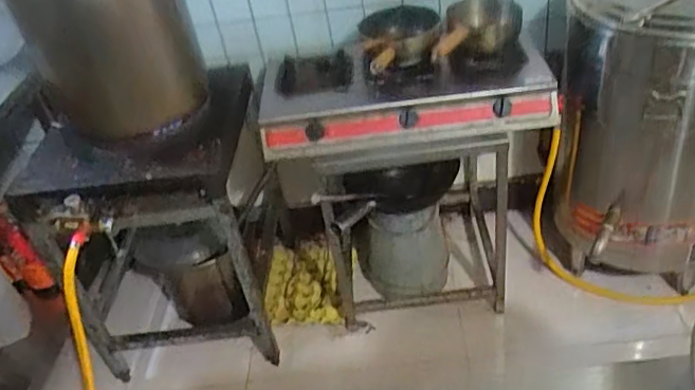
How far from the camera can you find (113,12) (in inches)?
51.38

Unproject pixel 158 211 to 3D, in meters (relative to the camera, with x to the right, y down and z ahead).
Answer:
(-0.413, 0.037, 1.393)

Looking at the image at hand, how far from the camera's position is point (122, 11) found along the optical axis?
1.308 meters

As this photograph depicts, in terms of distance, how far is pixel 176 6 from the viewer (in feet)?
4.360

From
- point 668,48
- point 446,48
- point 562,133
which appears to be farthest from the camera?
point 562,133

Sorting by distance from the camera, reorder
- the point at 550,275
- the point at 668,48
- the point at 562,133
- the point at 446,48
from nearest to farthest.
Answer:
the point at 668,48, the point at 446,48, the point at 562,133, the point at 550,275

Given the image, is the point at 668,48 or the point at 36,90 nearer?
the point at 668,48

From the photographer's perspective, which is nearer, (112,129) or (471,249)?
(112,129)

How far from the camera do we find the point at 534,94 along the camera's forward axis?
135.7 centimetres

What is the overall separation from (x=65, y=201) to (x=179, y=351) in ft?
2.070

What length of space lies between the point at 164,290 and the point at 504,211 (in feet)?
3.661

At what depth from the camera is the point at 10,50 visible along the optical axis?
157.6cm

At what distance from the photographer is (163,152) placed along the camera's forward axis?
4.685ft

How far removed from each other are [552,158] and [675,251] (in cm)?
42.0

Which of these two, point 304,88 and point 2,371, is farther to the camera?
point 2,371

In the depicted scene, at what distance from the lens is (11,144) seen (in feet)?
5.942

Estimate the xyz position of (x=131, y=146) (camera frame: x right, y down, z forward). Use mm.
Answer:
(-482, -110, 1427)

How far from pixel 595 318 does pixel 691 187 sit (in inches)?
18.32

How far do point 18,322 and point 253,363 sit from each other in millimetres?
642

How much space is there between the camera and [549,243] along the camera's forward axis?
1.857 metres

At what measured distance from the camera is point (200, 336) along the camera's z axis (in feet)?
5.697

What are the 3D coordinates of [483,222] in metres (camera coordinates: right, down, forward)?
(0.462, 0.093, 2.049)

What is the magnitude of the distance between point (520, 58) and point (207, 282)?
103.7 centimetres
